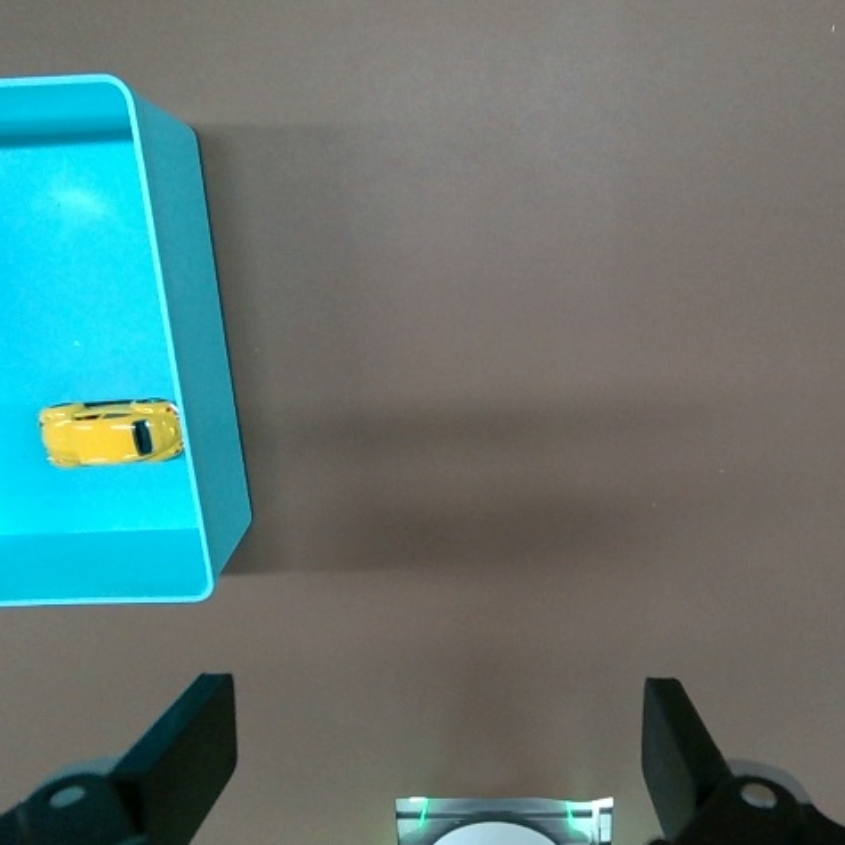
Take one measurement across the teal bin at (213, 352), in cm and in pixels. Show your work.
Physical size ≈ 33.1 cm
Opposite edges: (81, 75), (81, 603)
Size in pixels = 603 - 75 = 528 px
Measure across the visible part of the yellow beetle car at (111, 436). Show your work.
Physical size ≈ 4.6 cm
Opposite edges: (110, 403), (113, 465)
Size in pixels = √((113 - 110)² + (465 - 403)²) = 62 px
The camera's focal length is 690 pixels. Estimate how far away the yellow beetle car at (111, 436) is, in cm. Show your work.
Distance = focal length × physical size / size in pixels = 690 × 4.6 / 62 = 51.2 cm
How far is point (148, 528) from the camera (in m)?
0.555
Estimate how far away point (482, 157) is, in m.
0.469
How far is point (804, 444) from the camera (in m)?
0.523
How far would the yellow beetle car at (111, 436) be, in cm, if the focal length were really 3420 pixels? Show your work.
Distance = focal length × physical size / size in pixels = 3420 × 4.6 / 62 = 253.7 cm
